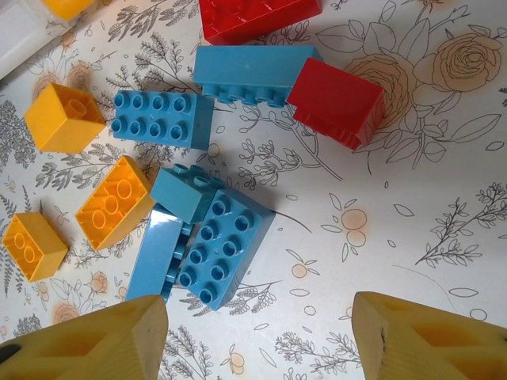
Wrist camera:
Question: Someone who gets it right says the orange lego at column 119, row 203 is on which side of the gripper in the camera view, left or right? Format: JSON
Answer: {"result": "left"}

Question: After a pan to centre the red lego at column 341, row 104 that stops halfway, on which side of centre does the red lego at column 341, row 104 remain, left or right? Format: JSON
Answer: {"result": "right"}

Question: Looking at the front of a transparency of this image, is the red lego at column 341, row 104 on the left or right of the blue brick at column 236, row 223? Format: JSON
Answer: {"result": "right"}

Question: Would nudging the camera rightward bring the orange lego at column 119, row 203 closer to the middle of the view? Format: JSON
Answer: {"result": "no"}

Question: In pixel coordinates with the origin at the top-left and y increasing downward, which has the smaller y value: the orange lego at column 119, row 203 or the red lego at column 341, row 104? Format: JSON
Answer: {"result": "the red lego"}

